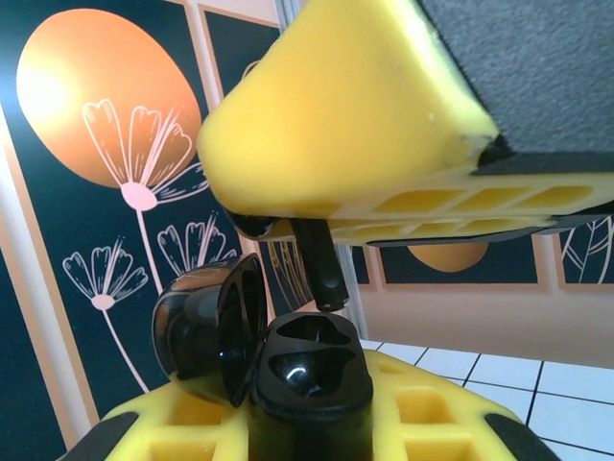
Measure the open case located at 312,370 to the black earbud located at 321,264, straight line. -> about 0.8 in
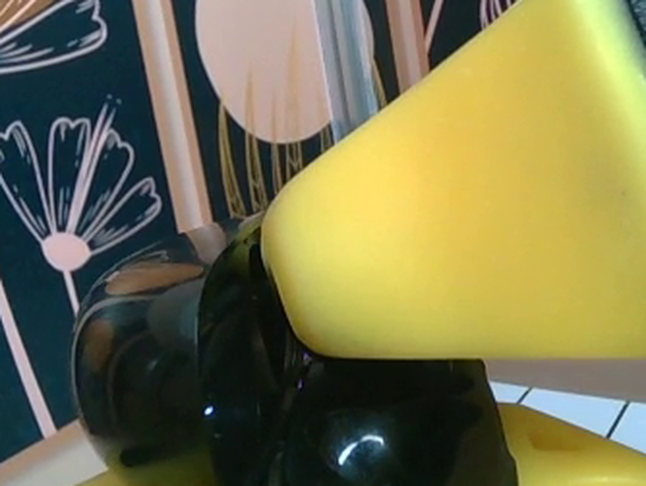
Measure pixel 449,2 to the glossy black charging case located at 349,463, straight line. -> about 31.1 in
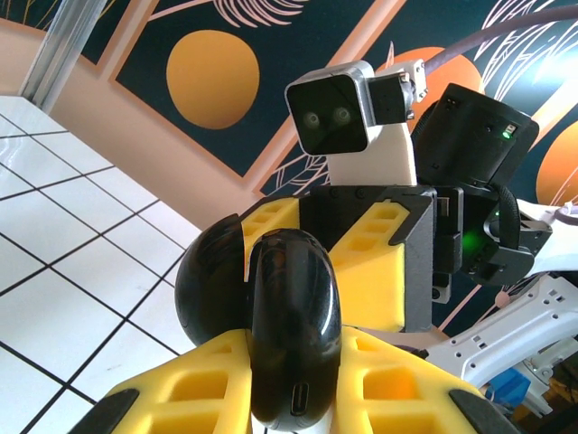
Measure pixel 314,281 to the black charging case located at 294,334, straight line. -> about 0.5 in
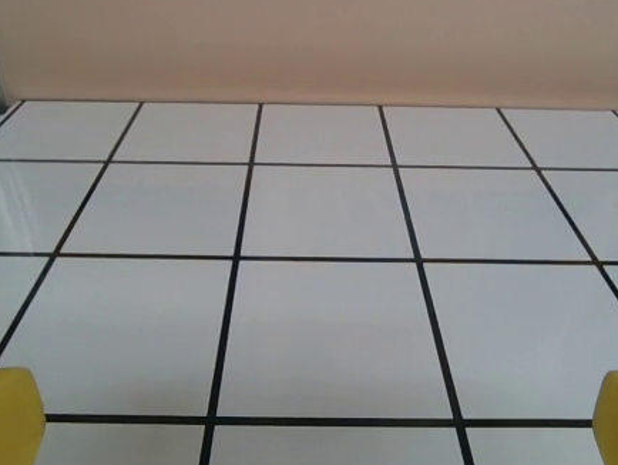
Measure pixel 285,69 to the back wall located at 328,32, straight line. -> about 2.0 in
